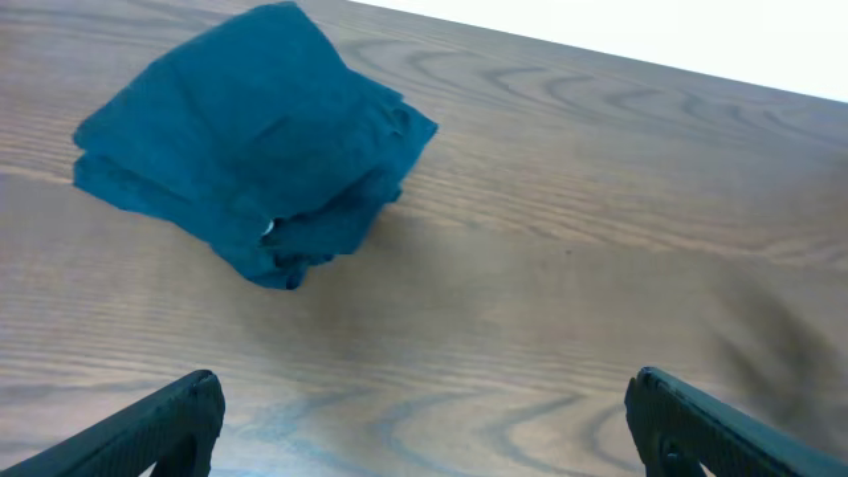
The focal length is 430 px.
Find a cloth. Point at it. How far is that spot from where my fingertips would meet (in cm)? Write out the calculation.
Where the fingertips would meet: pixel (422, 391), depth ~ 9.5 cm
Cloth: pixel (252, 139), depth ~ 40.7 cm
Forward = object depth - fingertip depth = 40.7 - 9.5 = 31.2 cm
Right of the fingertips ~ -16.5 cm
Down from the fingertips ~ -12.8 cm
Total distance = sqrt(forward**2 + right**2 + down**2) = sqrt(31.2**2 + (-16.5)**2 + (-12.8)**2) = 37.5 cm
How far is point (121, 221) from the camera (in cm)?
41.9
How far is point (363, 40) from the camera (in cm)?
59.1
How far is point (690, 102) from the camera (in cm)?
68.2
